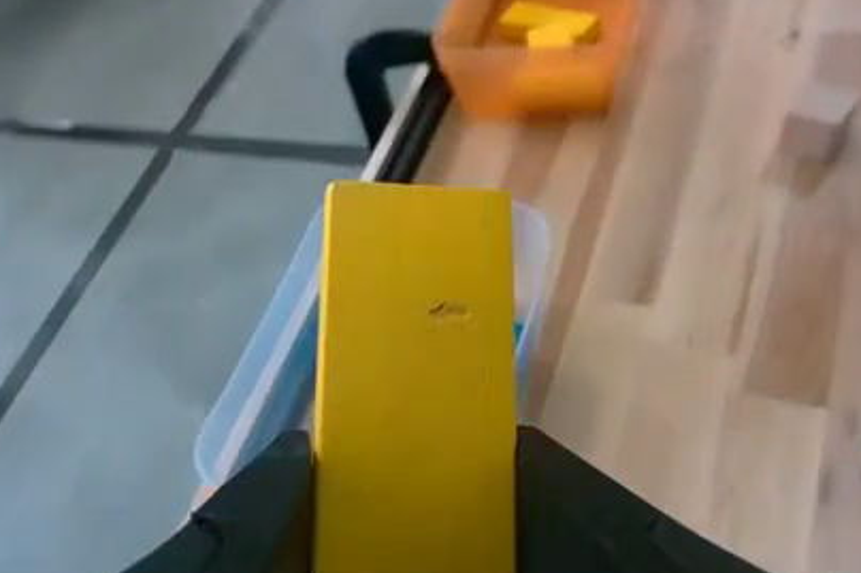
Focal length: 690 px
measured depth of the yellow block @ column 414, row 418 ... 0.094 m
the small wood cube @ column 817, row 126 width across ... 0.036 m
greater camera distance (the small wood cube @ column 817, row 126, the orange tray @ column 514, row 82) ... The orange tray
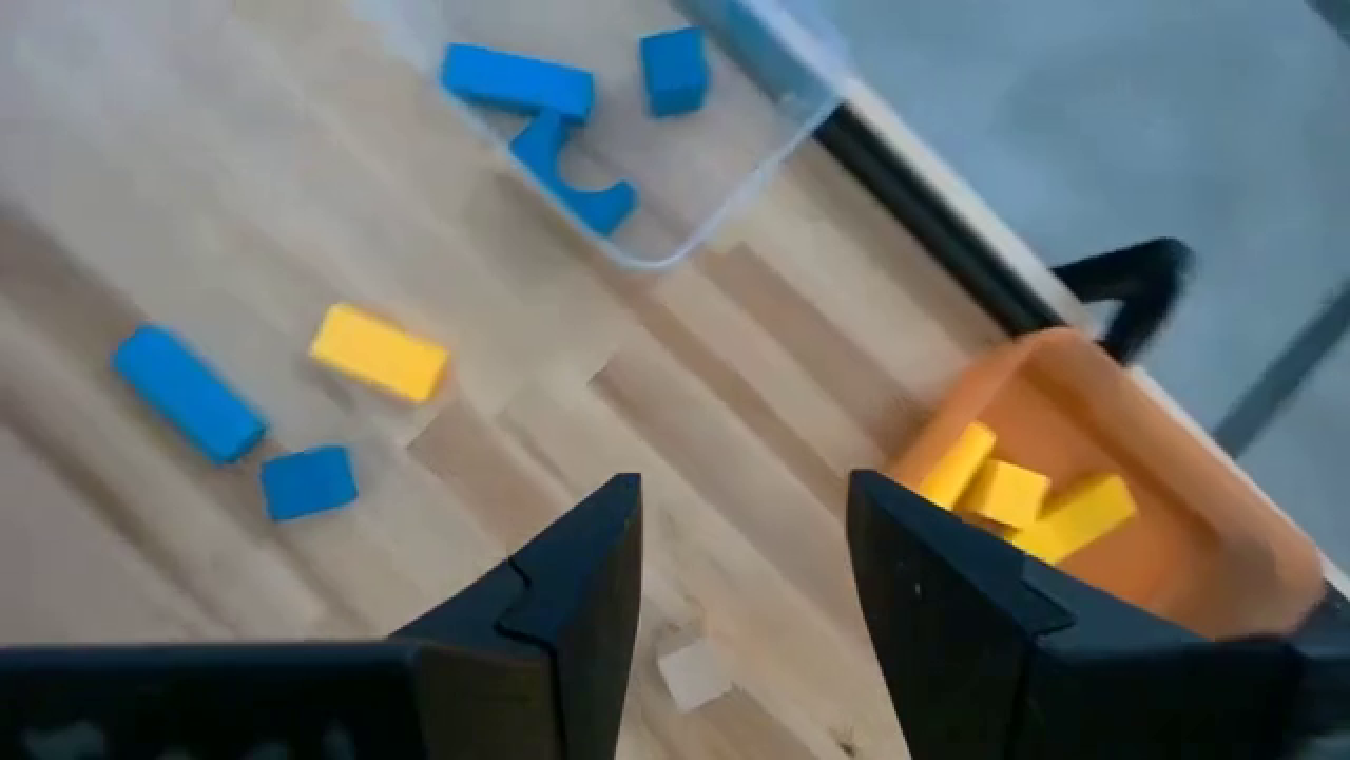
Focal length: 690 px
measured depth of the yellow block @ column 363, row 347 ... 0.347 m
the yellow block @ column 363, row 347 width across ... 0.031 m
